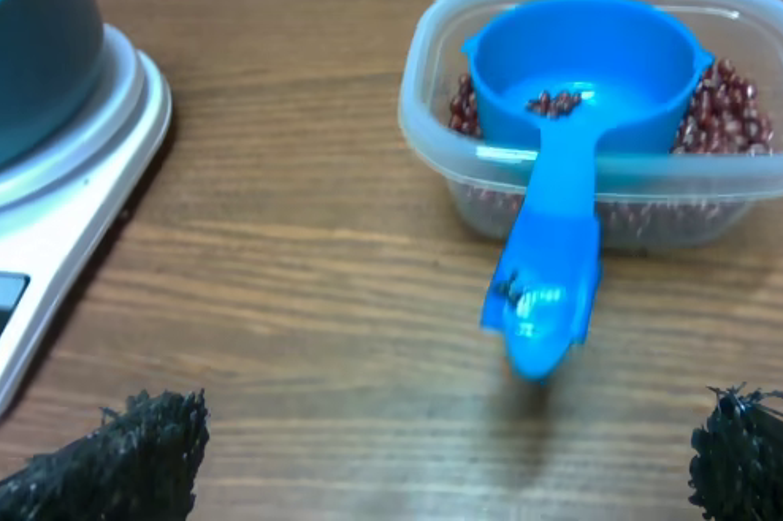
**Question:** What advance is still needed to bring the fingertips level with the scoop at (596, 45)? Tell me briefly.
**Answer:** I'd say 17.5 centimetres.

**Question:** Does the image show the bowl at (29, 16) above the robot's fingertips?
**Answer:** Yes.

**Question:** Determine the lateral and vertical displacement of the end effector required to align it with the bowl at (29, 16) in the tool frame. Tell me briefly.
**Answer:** Move 16.6 centimetres left and 6.6 centimetres up.

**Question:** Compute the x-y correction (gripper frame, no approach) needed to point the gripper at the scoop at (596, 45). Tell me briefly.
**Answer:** It's 6.0 centimetres right and 5.3 centimetres up.

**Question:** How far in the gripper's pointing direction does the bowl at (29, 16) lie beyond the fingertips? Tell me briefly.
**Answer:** About 13.9 centimetres along the axis.

